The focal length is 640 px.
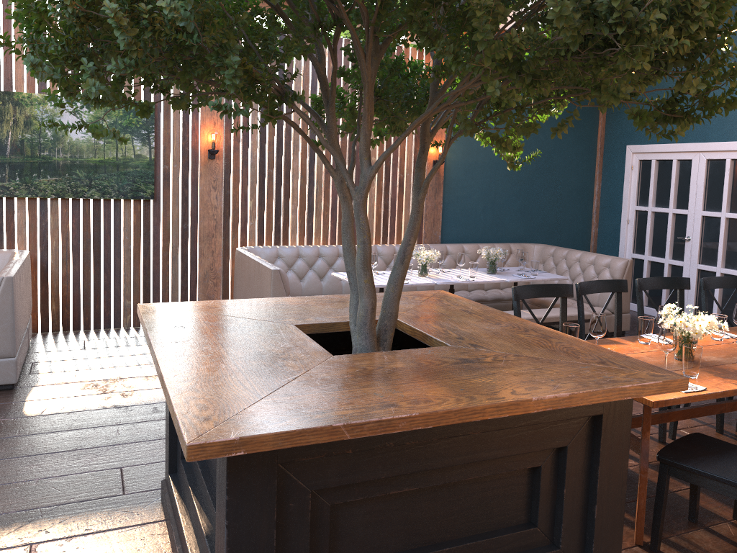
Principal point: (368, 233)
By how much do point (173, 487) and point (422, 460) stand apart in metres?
1.46

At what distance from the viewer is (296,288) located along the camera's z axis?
23.0ft

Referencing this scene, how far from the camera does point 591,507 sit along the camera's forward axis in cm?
239

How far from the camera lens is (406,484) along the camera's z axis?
2117mm

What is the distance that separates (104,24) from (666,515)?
3427 millimetres

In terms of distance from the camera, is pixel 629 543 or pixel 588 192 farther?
pixel 588 192

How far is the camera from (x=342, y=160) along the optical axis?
110 inches

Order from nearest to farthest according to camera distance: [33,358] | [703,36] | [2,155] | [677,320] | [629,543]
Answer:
1. [703,36]
2. [629,543]
3. [677,320]
4. [33,358]
5. [2,155]

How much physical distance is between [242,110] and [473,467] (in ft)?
4.90

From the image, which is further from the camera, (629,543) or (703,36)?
(629,543)

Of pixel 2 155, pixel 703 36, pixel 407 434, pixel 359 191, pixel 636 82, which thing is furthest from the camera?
pixel 2 155

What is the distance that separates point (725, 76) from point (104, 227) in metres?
5.93

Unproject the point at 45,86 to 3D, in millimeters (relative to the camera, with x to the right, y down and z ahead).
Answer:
(-3114, -1415, 6143)

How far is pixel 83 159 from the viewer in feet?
20.6

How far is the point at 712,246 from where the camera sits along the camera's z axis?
24.6 feet

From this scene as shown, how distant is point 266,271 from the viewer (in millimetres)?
5568

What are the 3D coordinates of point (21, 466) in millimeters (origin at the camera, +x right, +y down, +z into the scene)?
(-1936, 1297, 3550)

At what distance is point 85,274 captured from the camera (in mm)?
6449

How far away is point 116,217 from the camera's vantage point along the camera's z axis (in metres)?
6.51

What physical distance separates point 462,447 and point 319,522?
0.53 meters

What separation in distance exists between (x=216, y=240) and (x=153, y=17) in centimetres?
498

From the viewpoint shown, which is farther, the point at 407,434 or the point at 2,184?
the point at 2,184

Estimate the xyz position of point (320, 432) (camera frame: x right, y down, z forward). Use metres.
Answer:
(-0.13, 0.54, 1.75)
